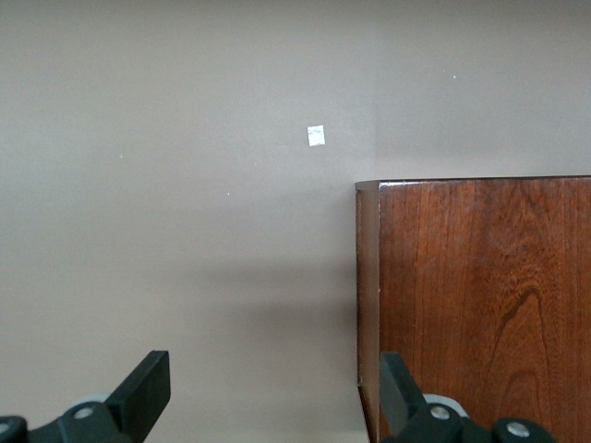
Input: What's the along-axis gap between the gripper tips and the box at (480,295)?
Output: About 19.7 cm
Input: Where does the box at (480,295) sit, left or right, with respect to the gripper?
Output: Right
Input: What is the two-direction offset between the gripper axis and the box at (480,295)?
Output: 19.6 cm to the right and 2.7 cm down
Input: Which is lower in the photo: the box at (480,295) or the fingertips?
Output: The fingertips
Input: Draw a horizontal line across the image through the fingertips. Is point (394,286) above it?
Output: Yes
